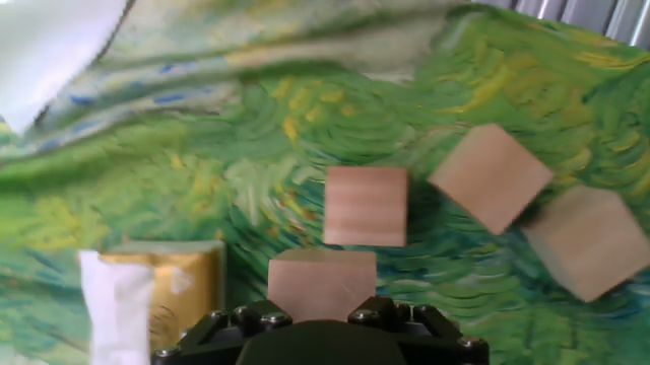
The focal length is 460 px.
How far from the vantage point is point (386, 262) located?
0.40 meters

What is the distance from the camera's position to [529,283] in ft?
1.29

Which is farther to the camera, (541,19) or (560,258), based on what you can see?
(541,19)

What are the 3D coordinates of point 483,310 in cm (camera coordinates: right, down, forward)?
(13.4, 11.4, 39.6)

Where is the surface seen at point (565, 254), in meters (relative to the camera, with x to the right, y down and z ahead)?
(0.173, 0.056, 0.336)

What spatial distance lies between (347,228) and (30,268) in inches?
11.70

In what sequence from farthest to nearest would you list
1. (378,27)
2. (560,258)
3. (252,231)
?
(252,231) > (378,27) > (560,258)

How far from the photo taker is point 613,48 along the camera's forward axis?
0.38 m

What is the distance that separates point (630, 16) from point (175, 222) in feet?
1.39

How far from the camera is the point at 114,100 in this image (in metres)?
0.40

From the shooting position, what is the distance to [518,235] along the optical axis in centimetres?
39.2

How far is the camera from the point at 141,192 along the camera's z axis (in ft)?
1.34

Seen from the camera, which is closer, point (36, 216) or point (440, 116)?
point (440, 116)

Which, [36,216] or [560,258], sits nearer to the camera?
[560,258]

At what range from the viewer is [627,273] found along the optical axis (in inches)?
13.14

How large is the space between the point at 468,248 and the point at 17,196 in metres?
0.40

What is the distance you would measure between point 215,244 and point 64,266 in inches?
5.82

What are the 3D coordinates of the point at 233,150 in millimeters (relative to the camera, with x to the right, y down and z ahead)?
(-83, -24, 402)

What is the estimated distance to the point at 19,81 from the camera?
40.1cm

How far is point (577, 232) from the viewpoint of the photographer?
1.097ft

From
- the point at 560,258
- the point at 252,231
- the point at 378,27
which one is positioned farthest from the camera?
the point at 252,231

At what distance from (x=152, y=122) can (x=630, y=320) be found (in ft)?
1.45

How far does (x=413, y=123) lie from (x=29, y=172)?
33.6 centimetres
